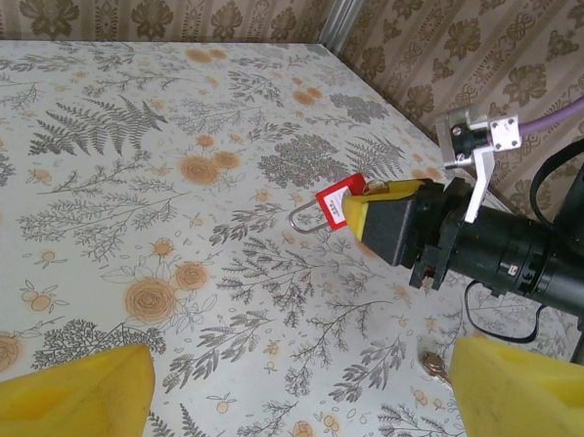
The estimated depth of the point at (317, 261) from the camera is 41.4 cm.
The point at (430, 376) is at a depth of 37.0 cm.
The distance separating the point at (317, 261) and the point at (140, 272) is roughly 18.0 cm.
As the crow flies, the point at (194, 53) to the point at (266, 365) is 50.4 cm.
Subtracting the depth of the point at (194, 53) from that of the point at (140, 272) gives -28.0 cm.
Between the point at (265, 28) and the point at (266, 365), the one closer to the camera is the point at (266, 365).
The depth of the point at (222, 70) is 60.6 cm.
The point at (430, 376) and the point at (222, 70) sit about 51.8 cm from each other.
